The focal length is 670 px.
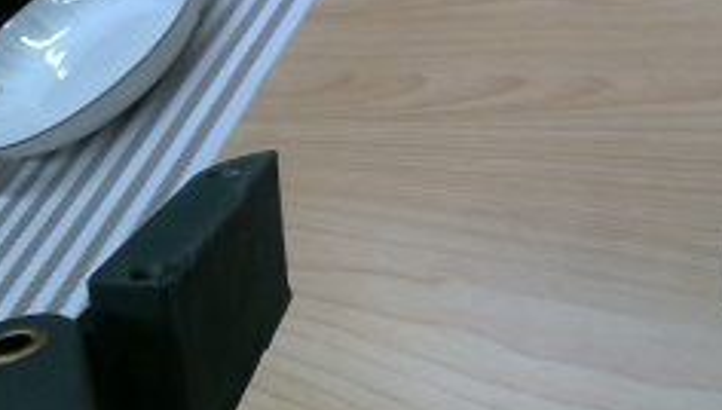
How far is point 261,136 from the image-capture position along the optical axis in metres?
0.333

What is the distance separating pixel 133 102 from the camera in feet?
1.343

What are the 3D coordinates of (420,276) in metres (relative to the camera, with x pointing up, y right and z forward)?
(-0.026, 0.022, 0.242)

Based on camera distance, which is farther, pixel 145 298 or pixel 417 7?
pixel 417 7

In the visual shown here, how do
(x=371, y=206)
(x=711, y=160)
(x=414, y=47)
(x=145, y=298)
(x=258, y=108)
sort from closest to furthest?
(x=145, y=298) → (x=711, y=160) → (x=371, y=206) → (x=414, y=47) → (x=258, y=108)

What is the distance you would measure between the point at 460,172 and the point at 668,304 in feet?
0.316

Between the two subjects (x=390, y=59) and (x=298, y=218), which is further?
(x=390, y=59)

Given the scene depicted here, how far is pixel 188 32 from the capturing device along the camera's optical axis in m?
0.389

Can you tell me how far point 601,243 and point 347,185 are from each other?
0.114 metres

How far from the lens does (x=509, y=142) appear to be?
0.257 meters

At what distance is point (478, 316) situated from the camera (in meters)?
0.222

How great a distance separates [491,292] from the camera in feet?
0.737

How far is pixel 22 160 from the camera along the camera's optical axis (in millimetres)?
429

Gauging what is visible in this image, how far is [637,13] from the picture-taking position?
26.1 centimetres

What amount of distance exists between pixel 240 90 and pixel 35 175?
0.137m

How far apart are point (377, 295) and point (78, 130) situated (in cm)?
22.0

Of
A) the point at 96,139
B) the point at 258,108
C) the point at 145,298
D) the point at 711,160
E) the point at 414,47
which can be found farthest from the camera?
the point at 96,139

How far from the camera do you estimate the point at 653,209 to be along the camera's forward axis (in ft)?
0.694

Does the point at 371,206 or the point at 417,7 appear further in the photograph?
the point at 417,7

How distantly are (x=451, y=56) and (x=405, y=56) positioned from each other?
2.6 cm

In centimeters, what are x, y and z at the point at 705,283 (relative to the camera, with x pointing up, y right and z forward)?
(-2.4, 10.4, 19.0)

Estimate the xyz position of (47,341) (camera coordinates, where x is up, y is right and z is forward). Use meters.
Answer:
(-0.013, -0.030, 0.070)

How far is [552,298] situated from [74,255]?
24.1 cm
